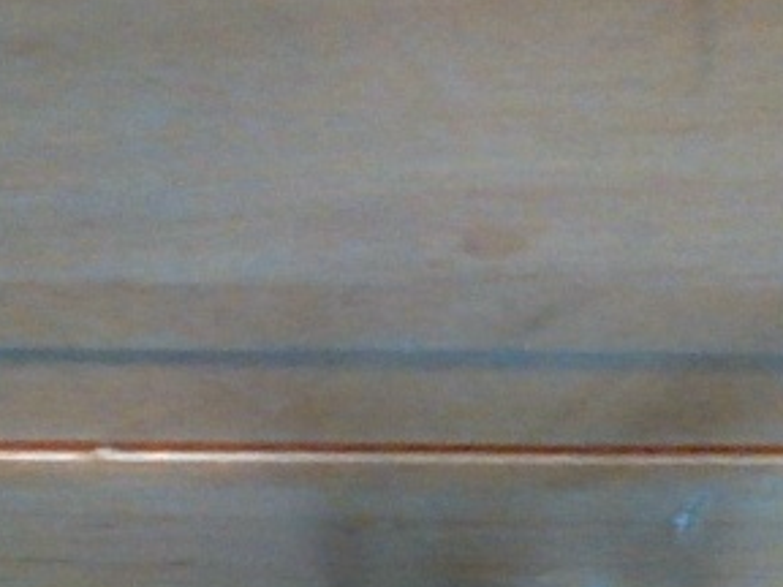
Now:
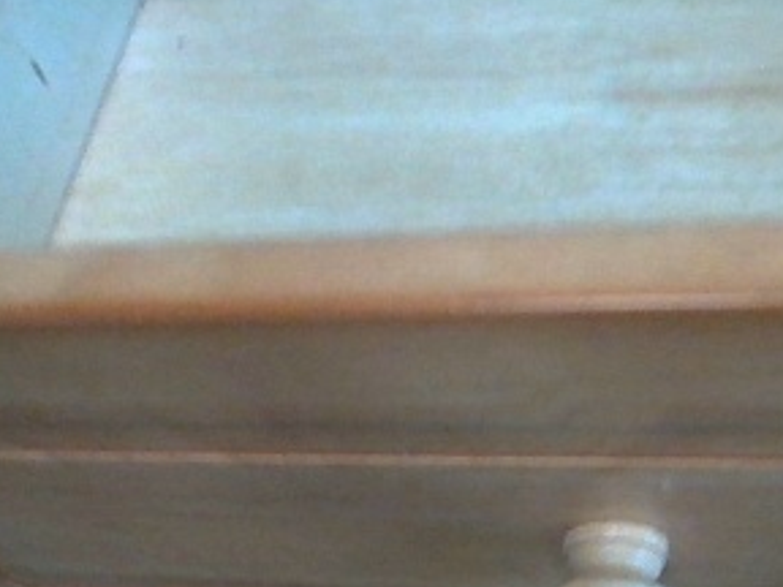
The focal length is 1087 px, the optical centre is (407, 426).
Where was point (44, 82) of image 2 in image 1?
out of view
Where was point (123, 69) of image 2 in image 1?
out of view
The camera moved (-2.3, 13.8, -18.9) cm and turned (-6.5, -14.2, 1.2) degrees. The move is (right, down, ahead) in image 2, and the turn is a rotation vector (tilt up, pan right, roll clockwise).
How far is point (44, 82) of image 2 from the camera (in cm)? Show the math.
Same point in image 1: out of view, so can't triangulate
Estimated depth ≈ 30.9 cm
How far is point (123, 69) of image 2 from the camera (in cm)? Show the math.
Same point in image 1: out of view, so can't triangulate
Estimated depth ≈ 35.0 cm
